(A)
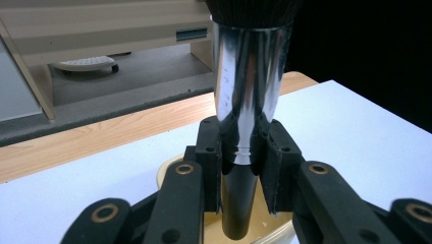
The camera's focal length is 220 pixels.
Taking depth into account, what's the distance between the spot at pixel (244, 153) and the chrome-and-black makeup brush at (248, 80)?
3.2 cm
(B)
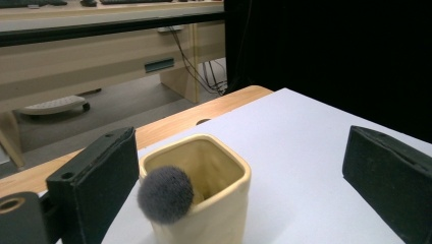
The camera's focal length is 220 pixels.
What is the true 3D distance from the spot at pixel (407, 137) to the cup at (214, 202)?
43.1 cm
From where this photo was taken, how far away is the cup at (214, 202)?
16.3 cm
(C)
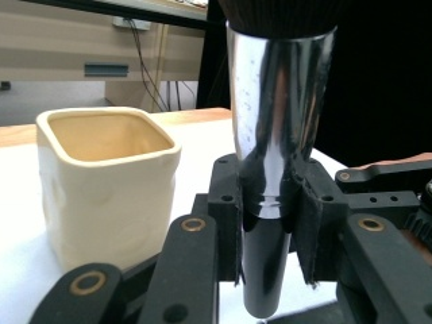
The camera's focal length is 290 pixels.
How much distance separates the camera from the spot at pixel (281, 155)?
7.4 cm
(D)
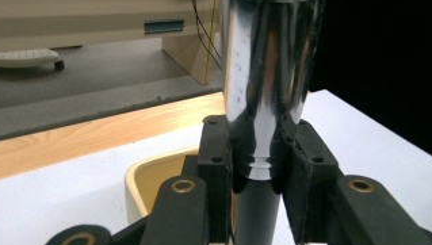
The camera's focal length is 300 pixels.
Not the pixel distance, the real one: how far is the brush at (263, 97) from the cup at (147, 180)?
17.3 cm
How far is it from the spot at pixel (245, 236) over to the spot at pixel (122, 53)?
209.6 cm
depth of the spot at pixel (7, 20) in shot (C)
113.6 cm
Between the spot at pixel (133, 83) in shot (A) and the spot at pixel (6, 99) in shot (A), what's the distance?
70.0 cm
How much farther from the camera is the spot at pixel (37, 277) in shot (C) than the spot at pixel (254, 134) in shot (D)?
14.5 cm
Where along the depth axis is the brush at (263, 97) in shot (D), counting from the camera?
7.1 cm
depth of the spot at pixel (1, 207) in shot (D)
29.6 cm
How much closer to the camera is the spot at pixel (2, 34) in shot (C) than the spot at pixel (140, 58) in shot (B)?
22.5 cm
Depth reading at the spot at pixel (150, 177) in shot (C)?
20.2 cm
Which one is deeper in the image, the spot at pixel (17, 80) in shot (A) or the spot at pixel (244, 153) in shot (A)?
The spot at pixel (17, 80) in shot (A)
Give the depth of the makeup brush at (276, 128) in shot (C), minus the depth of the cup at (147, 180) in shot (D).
-15.5 cm
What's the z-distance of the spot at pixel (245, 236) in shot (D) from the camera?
11.2 cm
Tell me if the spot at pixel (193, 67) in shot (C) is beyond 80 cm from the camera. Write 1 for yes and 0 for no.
1
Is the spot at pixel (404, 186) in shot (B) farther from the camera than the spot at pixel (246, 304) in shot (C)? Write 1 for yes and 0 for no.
0
